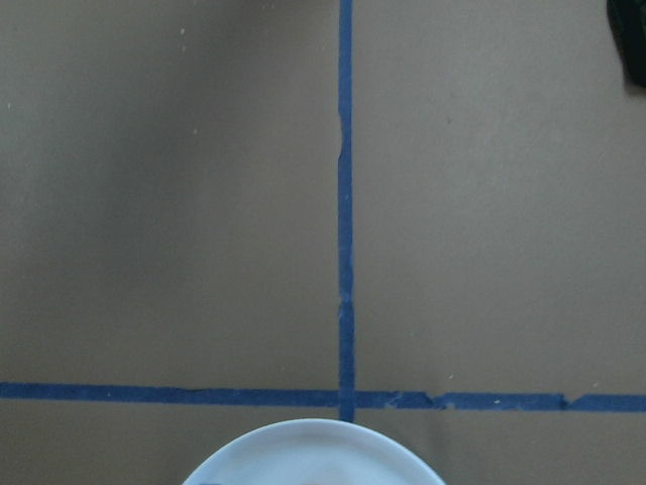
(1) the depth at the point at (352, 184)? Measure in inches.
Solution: 12.8in
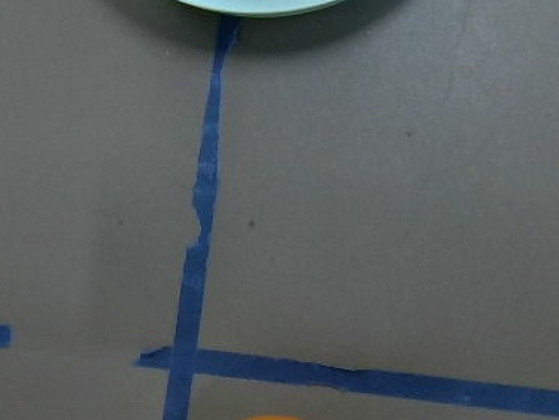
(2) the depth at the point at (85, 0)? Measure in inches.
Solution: 12.0in
